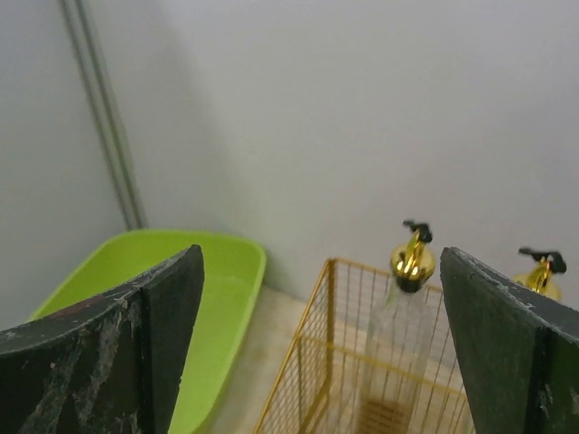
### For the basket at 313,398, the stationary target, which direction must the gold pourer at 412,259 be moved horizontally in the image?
left

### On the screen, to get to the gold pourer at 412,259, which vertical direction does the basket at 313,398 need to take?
up

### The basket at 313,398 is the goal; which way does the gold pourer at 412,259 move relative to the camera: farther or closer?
farther

